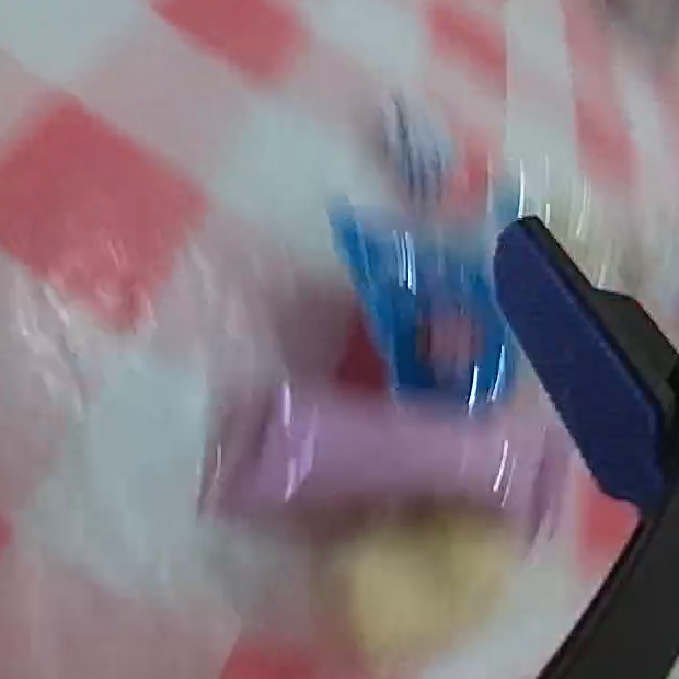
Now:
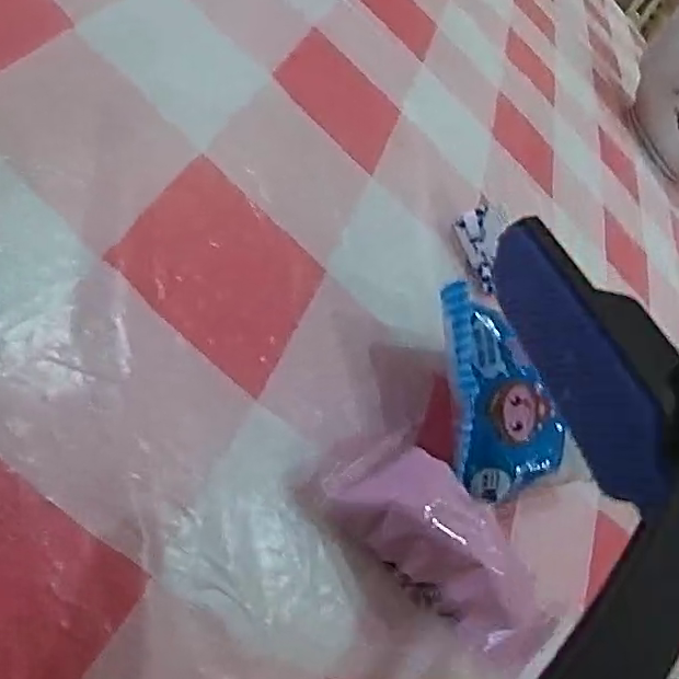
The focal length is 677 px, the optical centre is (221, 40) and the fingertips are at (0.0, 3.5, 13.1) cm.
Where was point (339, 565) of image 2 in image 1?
[246, 516]
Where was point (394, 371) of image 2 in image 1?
[303, 296]
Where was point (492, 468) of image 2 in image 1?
[417, 394]
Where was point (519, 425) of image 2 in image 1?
[452, 347]
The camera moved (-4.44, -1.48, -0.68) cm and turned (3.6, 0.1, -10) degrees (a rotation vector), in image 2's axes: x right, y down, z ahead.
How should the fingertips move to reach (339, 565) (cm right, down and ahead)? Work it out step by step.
In image 1: (246, 516)
Lens distortion: too large to triangulate
Depth ≈ 13.3 cm
Right of the camera ≈ 3.0 cm
Down from the camera ≈ 13.5 cm
From the fingertips = (right, down, depth) - fingertips = (3.0, 13.5, 13.3) - (0.0, 3.5, 13.1) = (3.0, 10.0, 0.2) cm
Between the fingers? no
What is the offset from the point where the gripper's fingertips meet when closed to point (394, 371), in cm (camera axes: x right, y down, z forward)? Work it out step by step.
In image 1: (303, 296)
Lens distortion: too large to triangulate
Depth ≈ 19.1 cm
Right of the camera ≈ 5.5 cm
Down from the camera ≈ 10.5 cm
From the fingertips = (right, down, depth) - fingertips = (5.5, 10.5, 19.1) - (0.0, 3.5, 13.1) = (5.5, 7.0, 6.0) cm
Between the fingers? no
